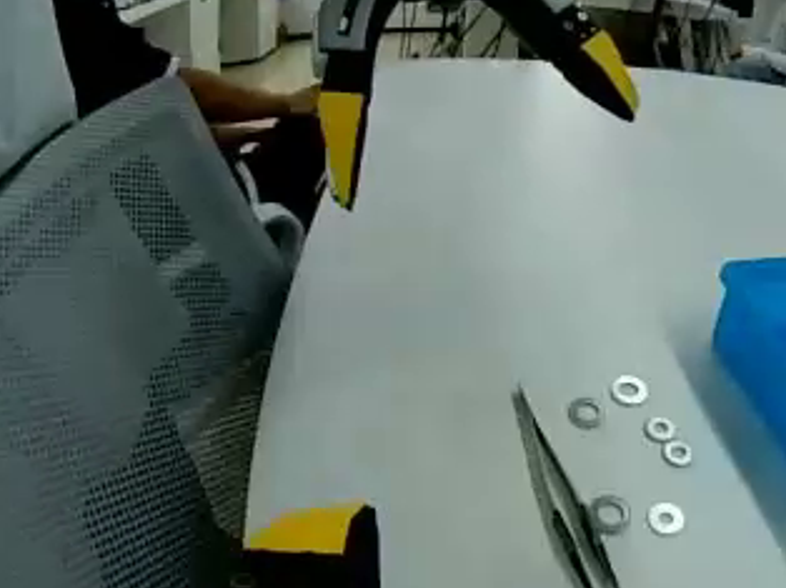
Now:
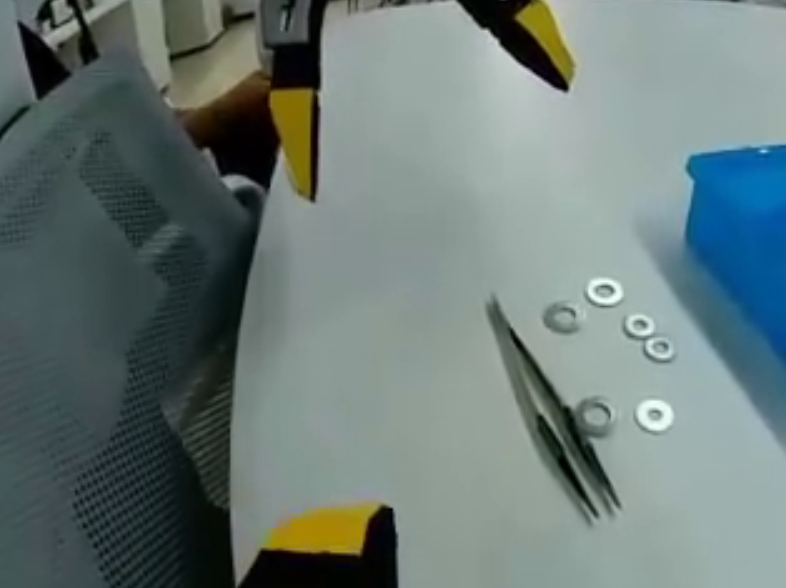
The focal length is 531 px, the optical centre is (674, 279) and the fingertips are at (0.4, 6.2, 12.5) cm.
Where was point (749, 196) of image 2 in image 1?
[780, 306]
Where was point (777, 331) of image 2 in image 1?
out of view
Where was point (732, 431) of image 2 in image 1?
[740, 540]
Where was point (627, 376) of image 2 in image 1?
[643, 477]
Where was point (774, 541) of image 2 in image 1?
out of view
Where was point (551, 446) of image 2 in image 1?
[564, 540]
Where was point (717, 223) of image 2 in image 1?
[745, 333]
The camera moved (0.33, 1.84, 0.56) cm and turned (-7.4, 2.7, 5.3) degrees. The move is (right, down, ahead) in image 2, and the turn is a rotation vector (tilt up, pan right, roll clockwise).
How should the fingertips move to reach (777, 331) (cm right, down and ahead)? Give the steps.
Same point in image 1: out of view, so can't triangulate
Estimated depth ~ 25.6 cm
Right of the camera = (x - centre x) * depth / focal length = (777 - 674) * 25.6 / 531 = 5.0 cm
Down from the camera = (y - centre y) * depth / focal length = (331 - 279) * 25.6 / 531 = 2.5 cm
Offset = (right, down, depth) - fingertips = (5.0, 2.5, 25.6) - (0.4, 6.2, 12.5) = (4.6, -3.7, 13.1) cm
Between the fingers? no
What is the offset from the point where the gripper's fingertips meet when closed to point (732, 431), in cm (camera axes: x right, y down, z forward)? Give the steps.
Same point in image 1: (740, 540)
Lens distortion: too large to triangulate
Estimated depth ~ 22.2 cm
Right of the camera ~ 2.5 cm
Down from the camera ~ 6.6 cm
Offset = (right, down, depth) - fingertips = (2.5, 6.6, 22.2) - (0.4, 6.2, 12.5) = (2.1, 0.4, 9.7) cm
Between the fingers? no
